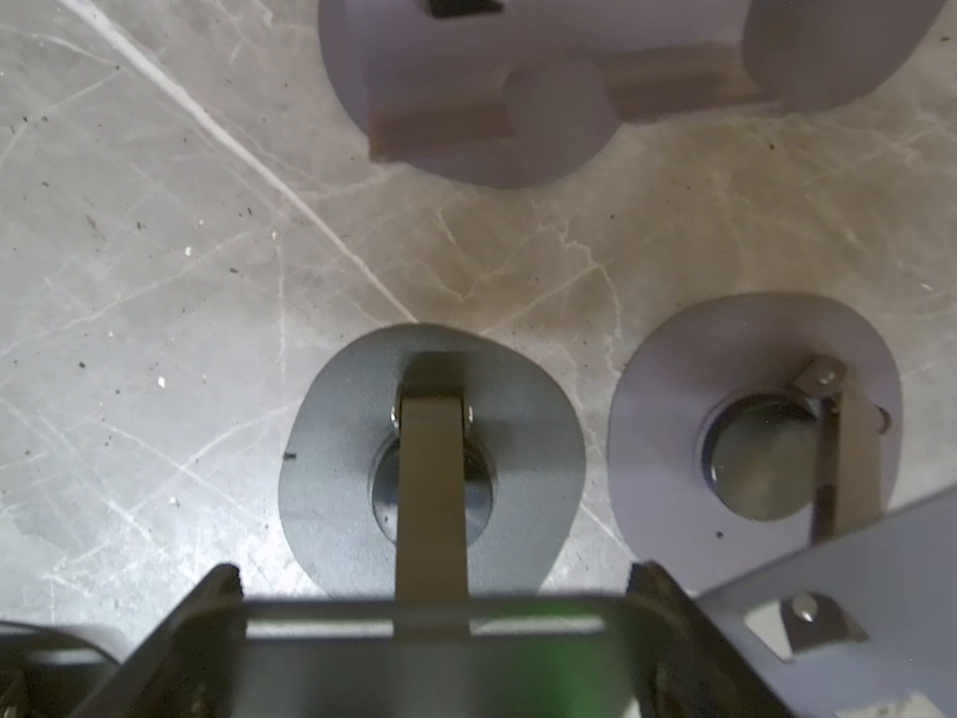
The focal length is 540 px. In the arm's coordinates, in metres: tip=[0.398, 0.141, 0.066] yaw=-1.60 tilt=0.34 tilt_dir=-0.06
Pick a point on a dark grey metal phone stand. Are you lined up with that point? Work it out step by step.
Dark grey metal phone stand: pixel (349, 470)
Where the gripper would land: (427, 455)
Error right in the picture ≈ -0.022 m
Error up in the picture ≈ -0.004 m
Picture right, in the arm's axes = (cos(yaw), sin(yaw)) = (cos(-1.60), sin(-1.60)) = (-0.029, -1.000)
Picture up, in the arm's axes = (-sin(yaw), cos(yaw)) = (1.000, -0.029)
Move = error right * picture right + error up * picture up = -0.022 * (-0.029, -1.000) + (-0.004) * (1.000, -0.029) = (-0.003, 0.022) m
Target = tip + move = (0.398, 0.141) + (-0.003, 0.022) = (0.395, 0.163) m
Distance to move = sqrt((-0.003)^2 + 0.022^2) = 0.022 m
Lined up (within 0.02 m)? 0.022 >= 0.02, so no
